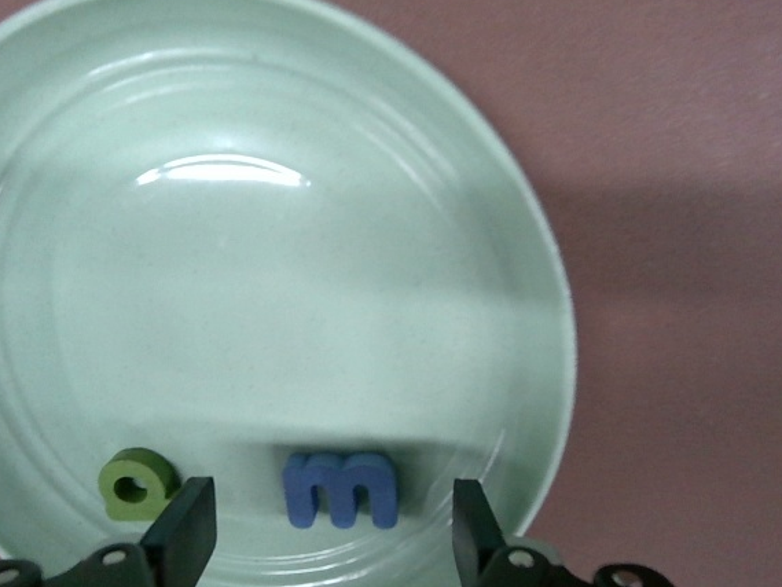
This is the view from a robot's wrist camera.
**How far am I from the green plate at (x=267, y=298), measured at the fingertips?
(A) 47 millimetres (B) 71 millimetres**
(B)

